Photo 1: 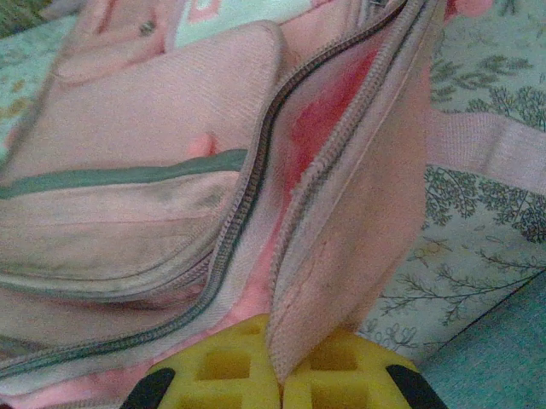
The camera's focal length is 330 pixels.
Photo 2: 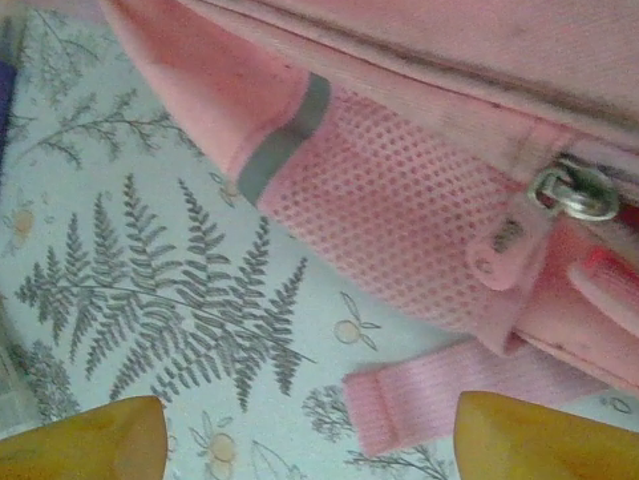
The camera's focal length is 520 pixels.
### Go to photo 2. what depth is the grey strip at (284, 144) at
0.150 m

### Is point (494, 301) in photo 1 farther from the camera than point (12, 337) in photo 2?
no

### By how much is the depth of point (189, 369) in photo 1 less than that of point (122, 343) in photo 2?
0.158 m

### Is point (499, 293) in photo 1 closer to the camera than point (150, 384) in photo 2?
yes

